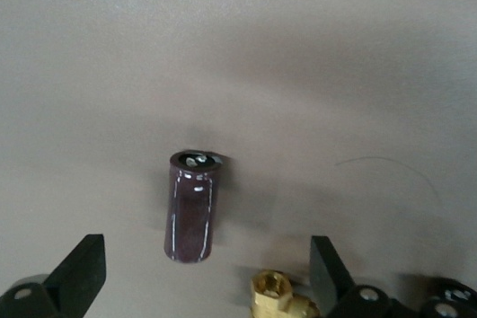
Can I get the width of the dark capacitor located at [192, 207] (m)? approximately 0.027 meters
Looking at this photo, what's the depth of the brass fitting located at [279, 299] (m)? approximately 0.208 meters
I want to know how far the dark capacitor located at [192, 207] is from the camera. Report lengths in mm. approximately 194 millimeters
